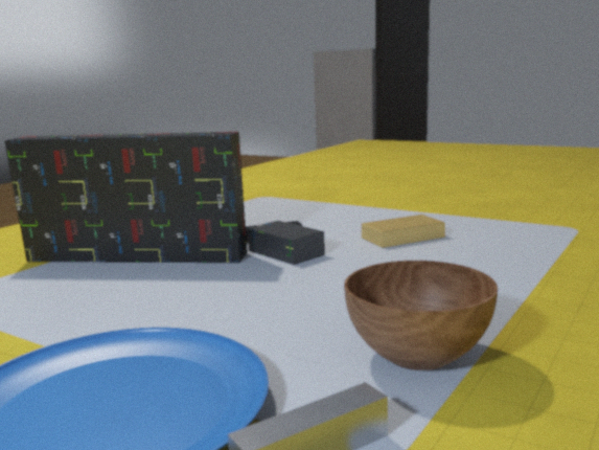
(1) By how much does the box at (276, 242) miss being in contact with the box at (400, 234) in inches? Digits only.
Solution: 2
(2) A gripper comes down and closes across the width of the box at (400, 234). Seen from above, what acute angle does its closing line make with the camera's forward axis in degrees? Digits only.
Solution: 23
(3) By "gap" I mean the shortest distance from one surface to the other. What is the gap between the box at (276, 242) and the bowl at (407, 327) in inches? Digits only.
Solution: 6
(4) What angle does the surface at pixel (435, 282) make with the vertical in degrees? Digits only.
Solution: 12
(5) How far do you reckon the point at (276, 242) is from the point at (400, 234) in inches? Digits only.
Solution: 5
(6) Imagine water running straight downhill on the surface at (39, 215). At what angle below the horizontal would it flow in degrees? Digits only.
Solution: 90
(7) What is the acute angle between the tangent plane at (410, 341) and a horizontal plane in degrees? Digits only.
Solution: 72
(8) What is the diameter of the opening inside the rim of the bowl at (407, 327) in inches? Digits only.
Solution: 3
